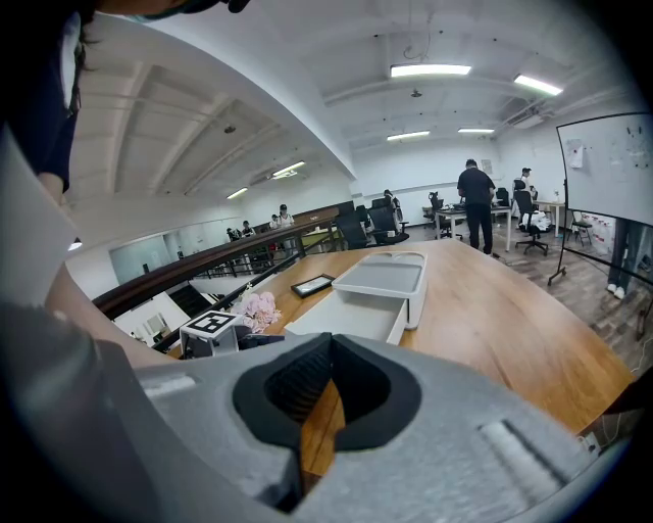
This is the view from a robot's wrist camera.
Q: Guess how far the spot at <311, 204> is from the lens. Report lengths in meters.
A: Maybe 5.603 meters.
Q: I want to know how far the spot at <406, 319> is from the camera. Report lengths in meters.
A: Maybe 0.273 meters.
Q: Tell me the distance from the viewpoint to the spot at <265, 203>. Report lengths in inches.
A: It's 228.4 inches away.
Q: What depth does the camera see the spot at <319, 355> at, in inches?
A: That's 3.3 inches.
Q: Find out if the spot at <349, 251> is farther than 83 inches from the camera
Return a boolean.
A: false
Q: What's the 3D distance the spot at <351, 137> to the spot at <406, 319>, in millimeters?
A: They're about 5476 millimeters apart.
